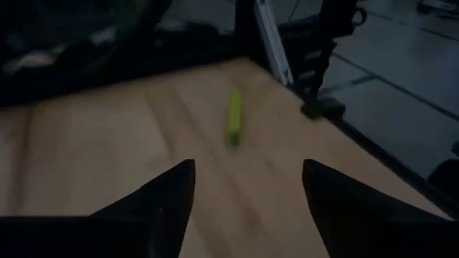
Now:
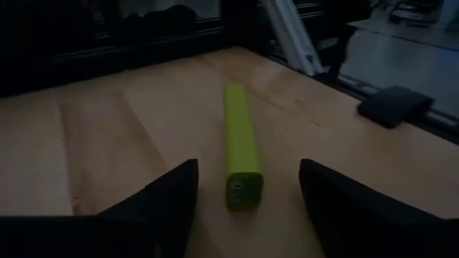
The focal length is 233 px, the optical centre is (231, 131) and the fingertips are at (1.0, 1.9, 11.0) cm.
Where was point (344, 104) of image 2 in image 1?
[294, 104]
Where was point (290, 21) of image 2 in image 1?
[274, 43]
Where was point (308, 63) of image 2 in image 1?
[284, 76]
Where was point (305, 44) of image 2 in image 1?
[284, 61]
